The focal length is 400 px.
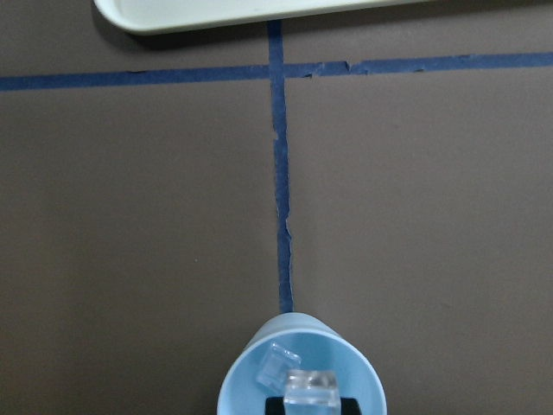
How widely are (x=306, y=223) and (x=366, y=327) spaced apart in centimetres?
8.0

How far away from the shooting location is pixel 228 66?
274 mm

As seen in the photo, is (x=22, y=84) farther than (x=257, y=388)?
Yes

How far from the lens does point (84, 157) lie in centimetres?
27.2

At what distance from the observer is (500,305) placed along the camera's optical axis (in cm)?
26.6

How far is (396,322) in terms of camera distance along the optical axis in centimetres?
26.6

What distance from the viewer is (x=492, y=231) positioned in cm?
26.8

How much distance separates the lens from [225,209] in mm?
270

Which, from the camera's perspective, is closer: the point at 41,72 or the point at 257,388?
the point at 257,388

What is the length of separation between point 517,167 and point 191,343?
24.9 cm

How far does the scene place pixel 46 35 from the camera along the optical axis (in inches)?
10.83

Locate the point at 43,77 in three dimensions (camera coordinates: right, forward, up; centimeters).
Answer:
(-16.1, 27.4, 8.9)

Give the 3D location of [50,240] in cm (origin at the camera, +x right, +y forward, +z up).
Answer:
(-15.3, 27.0, -2.3)

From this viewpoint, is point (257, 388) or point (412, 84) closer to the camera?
point (257, 388)

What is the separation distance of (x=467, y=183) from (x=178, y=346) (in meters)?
0.22

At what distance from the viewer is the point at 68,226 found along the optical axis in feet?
0.89

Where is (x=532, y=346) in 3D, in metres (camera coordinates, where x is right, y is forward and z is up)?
(0.170, 0.265, -0.093)

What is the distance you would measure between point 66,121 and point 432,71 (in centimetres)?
25.3

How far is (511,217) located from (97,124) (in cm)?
28.8

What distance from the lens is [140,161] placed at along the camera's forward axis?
0.27 m

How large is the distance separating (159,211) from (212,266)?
2.03 inches
